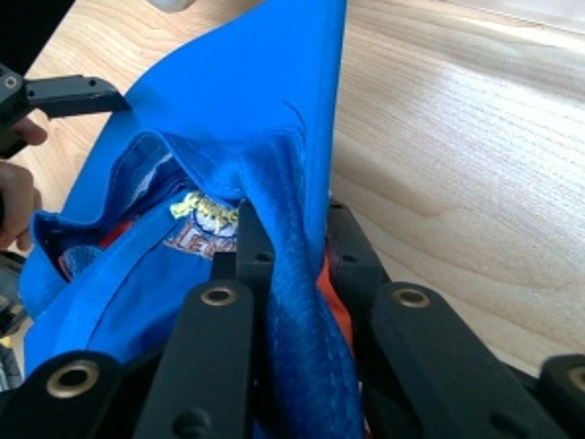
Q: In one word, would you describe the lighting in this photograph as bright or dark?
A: Bright
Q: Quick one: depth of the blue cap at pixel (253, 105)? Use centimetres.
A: roughly 15.4 cm
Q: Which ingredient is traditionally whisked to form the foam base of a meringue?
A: Egg whites
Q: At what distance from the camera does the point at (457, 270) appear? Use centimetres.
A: roughly 18.5 cm
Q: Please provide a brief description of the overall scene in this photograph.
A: A bright blue fabric item with stitched edges and a colourful embroidered design is held between black gripper jaws. It is above a pale wood-grain surface. At the left edge, part of a hand and another black gripper arm are visible.
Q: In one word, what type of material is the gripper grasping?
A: Fabric
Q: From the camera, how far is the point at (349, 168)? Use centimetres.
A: roughly 22.4 cm
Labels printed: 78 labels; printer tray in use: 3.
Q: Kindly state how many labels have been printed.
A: 78 labels
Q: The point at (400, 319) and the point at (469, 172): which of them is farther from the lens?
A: the point at (469, 172)
